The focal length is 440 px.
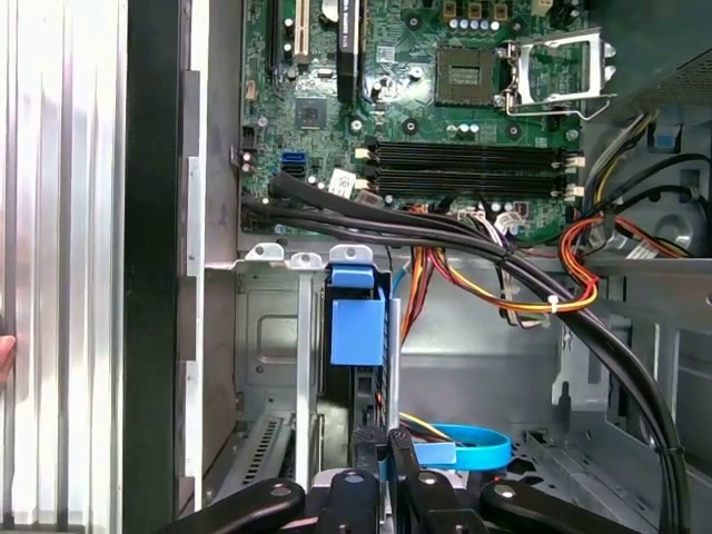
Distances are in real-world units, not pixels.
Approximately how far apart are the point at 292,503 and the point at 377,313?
0.278 feet

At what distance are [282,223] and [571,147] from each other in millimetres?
216

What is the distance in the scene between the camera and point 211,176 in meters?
0.254

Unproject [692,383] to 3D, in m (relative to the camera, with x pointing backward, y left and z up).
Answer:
(-0.220, -0.170, -0.056)

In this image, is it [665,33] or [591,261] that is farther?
[591,261]

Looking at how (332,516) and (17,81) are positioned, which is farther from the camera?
(17,81)

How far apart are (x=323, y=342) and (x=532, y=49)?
0.882 ft

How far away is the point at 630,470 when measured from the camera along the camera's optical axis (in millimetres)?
259

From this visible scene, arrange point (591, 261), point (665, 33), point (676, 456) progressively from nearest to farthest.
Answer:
point (676, 456) → point (665, 33) → point (591, 261)

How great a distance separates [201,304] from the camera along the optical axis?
165 millimetres

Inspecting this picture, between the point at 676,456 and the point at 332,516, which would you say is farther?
the point at 676,456

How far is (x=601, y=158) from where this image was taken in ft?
1.037

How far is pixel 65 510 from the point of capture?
33.4cm

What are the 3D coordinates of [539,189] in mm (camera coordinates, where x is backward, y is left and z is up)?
(-312, -130, 59)

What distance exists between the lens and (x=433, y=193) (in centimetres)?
30.7

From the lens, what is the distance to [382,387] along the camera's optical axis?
0.606 feet

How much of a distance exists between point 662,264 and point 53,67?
16.67 inches

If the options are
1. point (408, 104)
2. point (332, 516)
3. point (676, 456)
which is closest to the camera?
point (332, 516)

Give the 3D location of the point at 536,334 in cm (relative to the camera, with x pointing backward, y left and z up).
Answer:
(-33.9, -14.0, -4.8)

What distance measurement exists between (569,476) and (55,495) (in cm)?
37.1

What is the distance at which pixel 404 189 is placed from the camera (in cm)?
30.5

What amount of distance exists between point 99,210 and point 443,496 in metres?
0.325

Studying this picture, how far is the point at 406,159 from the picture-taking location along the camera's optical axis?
30.6 cm
